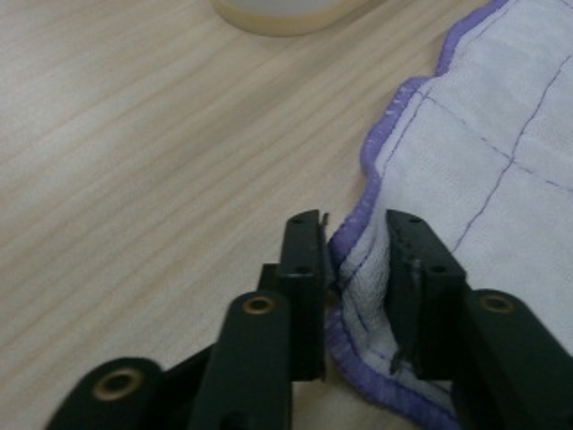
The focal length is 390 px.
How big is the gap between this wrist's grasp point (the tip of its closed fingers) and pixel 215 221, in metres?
0.044

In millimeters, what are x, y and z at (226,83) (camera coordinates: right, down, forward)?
(-23, -51, 152)

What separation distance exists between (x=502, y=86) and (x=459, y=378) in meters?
0.107

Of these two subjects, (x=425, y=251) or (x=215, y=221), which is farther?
(x=215, y=221)

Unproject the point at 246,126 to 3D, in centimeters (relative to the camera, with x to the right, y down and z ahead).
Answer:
(-1.4, -3.2, 14.1)

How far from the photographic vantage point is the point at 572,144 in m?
0.115

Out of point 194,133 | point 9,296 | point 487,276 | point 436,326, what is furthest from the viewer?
point 194,133

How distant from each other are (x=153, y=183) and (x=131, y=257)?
0.026m

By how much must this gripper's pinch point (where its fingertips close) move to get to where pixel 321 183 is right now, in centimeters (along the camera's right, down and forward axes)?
(-0.9, -1.7, 1.8)

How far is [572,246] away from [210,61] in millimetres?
140

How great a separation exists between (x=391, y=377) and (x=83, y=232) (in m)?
0.098

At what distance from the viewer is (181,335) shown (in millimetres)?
107

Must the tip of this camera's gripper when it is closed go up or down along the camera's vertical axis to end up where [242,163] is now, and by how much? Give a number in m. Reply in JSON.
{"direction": "up", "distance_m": 0.024}

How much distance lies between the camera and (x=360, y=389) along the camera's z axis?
0.098 metres

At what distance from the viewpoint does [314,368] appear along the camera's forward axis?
74 mm

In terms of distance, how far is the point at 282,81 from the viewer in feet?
0.495

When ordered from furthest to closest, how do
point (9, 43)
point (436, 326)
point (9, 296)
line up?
1. point (9, 43)
2. point (9, 296)
3. point (436, 326)

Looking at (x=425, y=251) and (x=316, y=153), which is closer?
(x=425, y=251)

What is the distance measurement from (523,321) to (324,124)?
9.8 cm

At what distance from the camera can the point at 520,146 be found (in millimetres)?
116

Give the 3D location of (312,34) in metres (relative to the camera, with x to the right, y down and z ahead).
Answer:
(0.011, -0.076, 0.163)

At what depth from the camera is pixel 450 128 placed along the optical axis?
117 millimetres

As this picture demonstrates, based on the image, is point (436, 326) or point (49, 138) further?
point (49, 138)

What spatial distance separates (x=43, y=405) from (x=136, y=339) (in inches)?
0.98

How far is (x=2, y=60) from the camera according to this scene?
161mm

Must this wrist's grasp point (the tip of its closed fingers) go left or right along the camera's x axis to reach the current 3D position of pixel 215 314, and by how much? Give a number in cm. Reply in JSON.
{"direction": "left", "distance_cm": 4.0}

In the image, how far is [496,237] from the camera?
0.314ft
